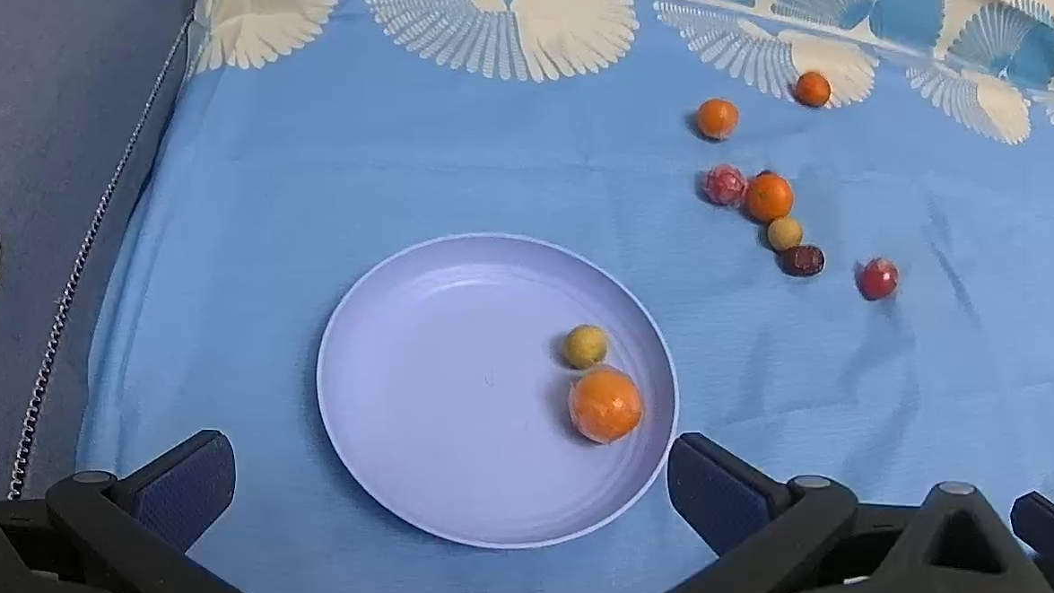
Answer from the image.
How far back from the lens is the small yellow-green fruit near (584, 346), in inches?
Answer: About 14.6 in
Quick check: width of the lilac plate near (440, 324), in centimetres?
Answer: About 19.7 cm
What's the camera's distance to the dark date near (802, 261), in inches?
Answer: About 17.2 in
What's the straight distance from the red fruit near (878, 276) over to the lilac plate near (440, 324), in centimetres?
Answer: About 32.7 cm
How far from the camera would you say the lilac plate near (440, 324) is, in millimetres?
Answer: About 393 mm
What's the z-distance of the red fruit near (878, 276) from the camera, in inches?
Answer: About 16.8 in
